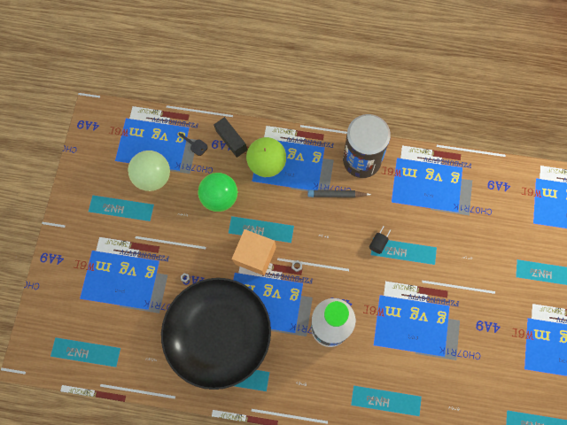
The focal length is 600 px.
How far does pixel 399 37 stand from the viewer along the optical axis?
2.046 m

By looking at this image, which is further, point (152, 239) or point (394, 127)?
point (394, 127)

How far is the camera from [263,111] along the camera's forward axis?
1.994 m

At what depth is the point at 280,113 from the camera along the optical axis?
198.9 cm

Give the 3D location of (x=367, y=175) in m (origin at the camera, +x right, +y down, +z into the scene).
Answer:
(0.140, -0.062, 1.003)

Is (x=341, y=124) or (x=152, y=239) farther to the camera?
(x=341, y=124)

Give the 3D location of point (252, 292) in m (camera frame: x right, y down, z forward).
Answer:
(-0.049, 0.125, 0.944)

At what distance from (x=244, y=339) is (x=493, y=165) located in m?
0.510

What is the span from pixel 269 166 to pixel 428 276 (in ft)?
1.029

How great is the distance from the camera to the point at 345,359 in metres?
0.942

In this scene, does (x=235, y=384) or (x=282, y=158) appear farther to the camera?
(x=282, y=158)

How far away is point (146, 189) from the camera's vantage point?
3.243ft

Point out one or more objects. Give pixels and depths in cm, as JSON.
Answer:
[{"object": "charger", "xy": [379, 242], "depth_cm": 96.2}, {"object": "cube", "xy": [254, 252], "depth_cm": 94.0}, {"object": "block", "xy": [230, 137], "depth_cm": 101.4}, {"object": "can", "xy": [366, 145], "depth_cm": 90.4}]

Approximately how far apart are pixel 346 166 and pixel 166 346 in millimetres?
408

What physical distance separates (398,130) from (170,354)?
4.141 ft

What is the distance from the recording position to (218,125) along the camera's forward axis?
102.1 cm

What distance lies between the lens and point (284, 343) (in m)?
0.952

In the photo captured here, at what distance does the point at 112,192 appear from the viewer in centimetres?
103.0
